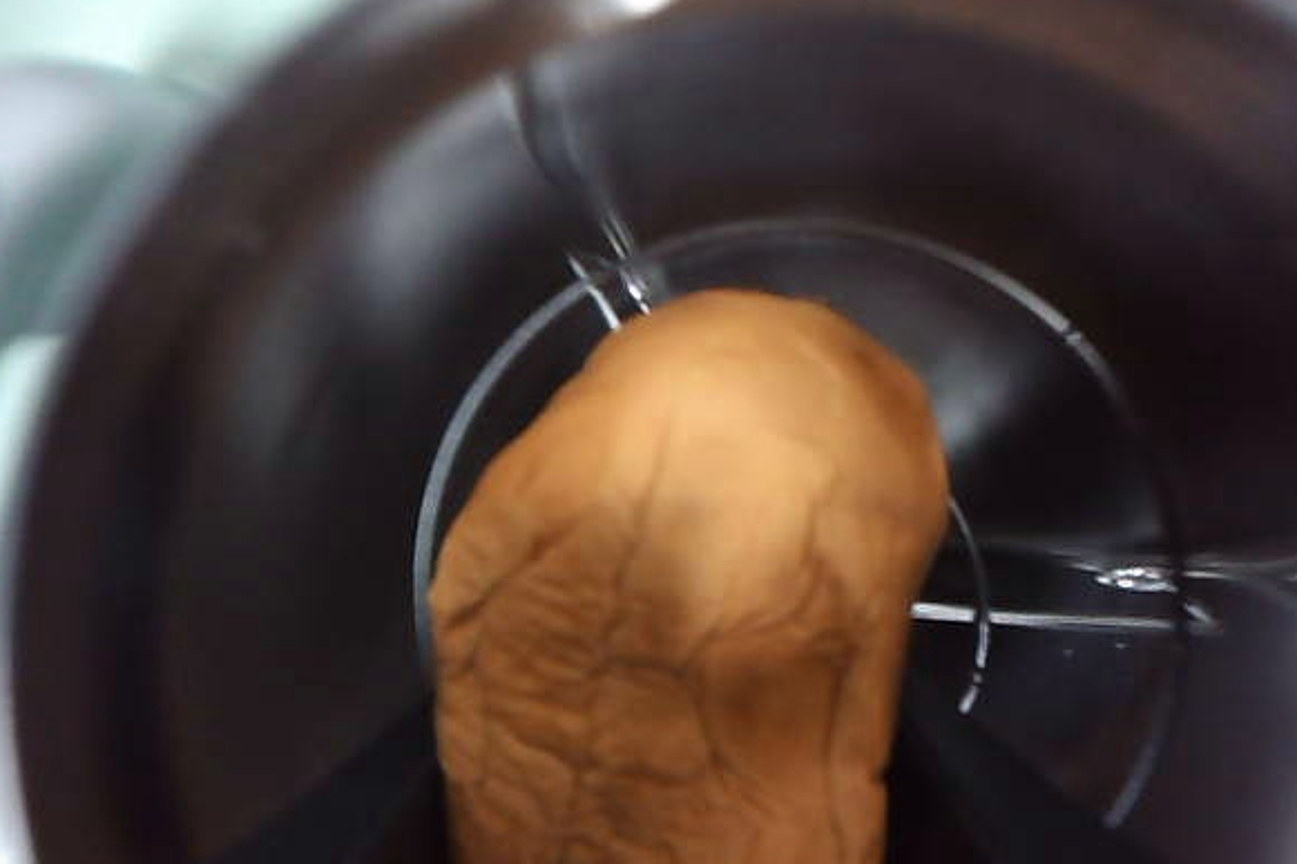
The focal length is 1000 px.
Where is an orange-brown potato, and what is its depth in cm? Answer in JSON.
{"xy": [679, 577], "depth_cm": 8.5}
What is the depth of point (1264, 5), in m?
0.124
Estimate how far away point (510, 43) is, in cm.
13.1
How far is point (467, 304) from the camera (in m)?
0.146
